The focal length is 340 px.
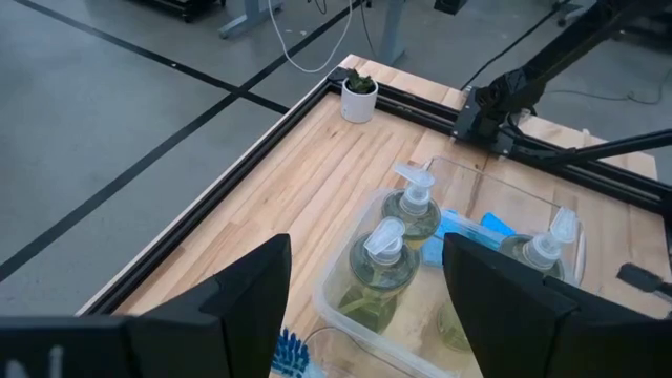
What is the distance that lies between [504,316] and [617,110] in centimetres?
305.8

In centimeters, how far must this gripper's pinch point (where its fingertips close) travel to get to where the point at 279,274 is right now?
3.2

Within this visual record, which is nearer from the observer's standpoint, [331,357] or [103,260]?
[331,357]

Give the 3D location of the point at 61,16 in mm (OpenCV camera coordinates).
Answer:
(-2184, -1388, 2653)

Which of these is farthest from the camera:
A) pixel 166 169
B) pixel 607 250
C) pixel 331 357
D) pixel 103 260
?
pixel 166 169

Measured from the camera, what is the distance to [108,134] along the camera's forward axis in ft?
6.15

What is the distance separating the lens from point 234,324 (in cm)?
6.3

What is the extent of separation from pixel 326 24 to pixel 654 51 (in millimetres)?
2920

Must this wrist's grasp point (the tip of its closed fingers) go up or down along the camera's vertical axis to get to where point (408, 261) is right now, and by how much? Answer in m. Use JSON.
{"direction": "down", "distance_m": 0.044}

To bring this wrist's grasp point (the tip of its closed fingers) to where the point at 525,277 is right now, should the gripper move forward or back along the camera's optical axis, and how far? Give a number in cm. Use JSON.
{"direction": "back", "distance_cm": 3.6}

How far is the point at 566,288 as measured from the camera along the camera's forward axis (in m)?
0.07

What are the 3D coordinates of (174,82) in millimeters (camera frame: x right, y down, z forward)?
(-1080, -726, 2227)

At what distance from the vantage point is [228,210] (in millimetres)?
577

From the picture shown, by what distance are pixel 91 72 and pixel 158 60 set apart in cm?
41.5

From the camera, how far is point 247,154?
25.37 inches

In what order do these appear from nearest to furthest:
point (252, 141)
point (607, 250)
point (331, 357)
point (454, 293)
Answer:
point (454, 293) → point (331, 357) → point (607, 250) → point (252, 141)

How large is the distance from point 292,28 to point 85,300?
7.942ft

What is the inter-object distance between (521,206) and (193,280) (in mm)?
581

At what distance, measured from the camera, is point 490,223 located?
1.829 feet

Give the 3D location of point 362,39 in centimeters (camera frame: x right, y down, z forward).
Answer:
(19.7, -125.9, 278.7)

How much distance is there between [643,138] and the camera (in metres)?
0.58

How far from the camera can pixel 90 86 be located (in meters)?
2.13

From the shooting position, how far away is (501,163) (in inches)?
27.84

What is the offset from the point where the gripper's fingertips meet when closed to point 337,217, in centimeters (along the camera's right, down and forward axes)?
(-1.2, 2.5, 47.7)

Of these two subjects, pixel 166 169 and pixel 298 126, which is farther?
pixel 166 169

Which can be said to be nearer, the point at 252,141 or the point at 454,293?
the point at 454,293

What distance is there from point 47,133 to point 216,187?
1887 mm
